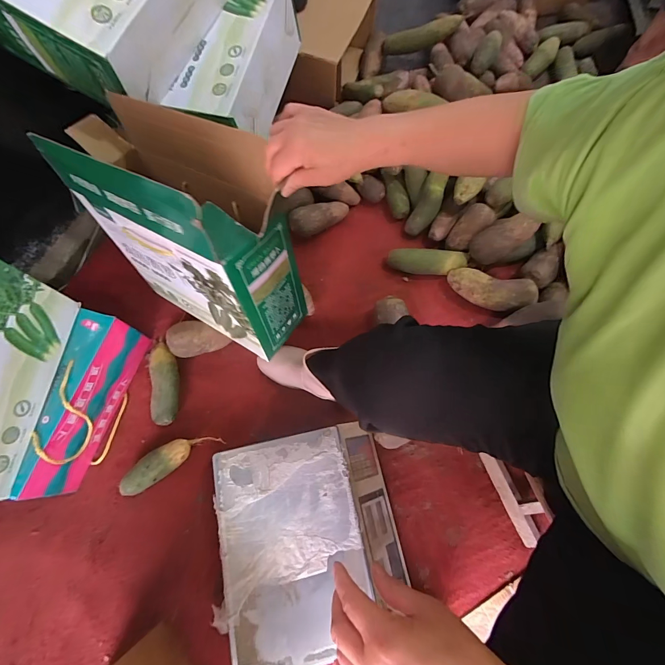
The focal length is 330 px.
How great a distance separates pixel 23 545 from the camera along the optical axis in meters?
0.646

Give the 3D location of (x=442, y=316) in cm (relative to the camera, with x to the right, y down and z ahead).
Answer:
(26.6, -3.8, 80.7)

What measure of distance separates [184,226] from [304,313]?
0.318 m

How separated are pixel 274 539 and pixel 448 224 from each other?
2.538ft

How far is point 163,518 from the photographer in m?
0.647

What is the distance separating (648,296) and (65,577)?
949mm

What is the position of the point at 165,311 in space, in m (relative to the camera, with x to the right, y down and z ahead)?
(-0.400, -0.051, 0.799)

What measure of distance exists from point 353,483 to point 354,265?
507 mm

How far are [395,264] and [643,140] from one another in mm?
606

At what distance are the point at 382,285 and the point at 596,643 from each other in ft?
2.227

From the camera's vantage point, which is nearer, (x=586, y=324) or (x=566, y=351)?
(x=586, y=324)

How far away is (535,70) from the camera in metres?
1.033

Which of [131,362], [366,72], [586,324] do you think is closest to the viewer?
[586,324]

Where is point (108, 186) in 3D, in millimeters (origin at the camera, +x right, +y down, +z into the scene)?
(-305, -199, 453)

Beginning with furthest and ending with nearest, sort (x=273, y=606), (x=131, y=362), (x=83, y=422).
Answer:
(x=131, y=362) → (x=83, y=422) → (x=273, y=606)

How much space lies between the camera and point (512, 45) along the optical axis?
3.498 feet

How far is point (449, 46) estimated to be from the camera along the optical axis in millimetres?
989

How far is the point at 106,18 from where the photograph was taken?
0.474 m

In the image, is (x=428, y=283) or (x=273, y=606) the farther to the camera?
(x=428, y=283)

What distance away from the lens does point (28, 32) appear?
495 mm

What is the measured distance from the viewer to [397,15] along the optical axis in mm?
1294

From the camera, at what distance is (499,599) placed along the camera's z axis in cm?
60.9

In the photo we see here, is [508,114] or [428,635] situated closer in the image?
[428,635]
